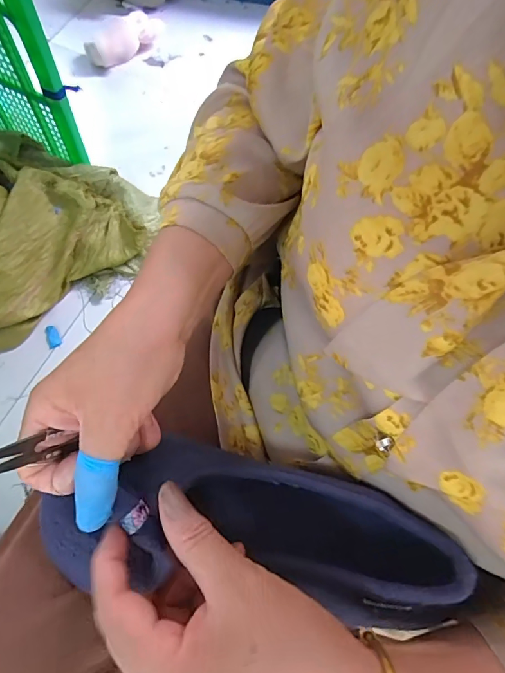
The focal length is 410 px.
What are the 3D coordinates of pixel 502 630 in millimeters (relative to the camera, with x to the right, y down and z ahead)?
(123, 147, 238)

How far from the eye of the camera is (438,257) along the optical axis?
7.74 inches

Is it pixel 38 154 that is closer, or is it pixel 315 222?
pixel 315 222

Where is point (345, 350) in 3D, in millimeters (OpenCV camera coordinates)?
(47, 6, 230)

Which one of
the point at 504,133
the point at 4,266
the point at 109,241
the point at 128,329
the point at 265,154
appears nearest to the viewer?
the point at 504,133

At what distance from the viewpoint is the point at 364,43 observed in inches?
7.66

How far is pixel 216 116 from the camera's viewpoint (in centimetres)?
29.9

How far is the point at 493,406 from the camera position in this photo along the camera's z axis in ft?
0.591

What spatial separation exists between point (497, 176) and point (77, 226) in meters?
0.869

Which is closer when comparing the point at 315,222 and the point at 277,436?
the point at 315,222

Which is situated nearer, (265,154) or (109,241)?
(265,154)

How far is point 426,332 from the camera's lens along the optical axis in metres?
0.195

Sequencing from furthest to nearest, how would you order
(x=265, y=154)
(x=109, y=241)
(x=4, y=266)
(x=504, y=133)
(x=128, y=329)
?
(x=109, y=241) > (x=4, y=266) > (x=265, y=154) > (x=128, y=329) > (x=504, y=133)

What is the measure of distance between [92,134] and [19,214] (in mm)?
410

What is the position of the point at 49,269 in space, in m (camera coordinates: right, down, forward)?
(-0.459, -0.152, 0.867)

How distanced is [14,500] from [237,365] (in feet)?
2.293

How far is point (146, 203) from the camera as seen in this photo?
0.974 meters

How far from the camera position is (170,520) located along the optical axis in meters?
0.215

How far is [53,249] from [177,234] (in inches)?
29.95

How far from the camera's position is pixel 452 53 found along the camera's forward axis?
0.574ft

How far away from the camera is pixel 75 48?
1163mm

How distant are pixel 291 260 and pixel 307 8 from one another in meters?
0.151

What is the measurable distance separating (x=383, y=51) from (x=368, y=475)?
22.5cm
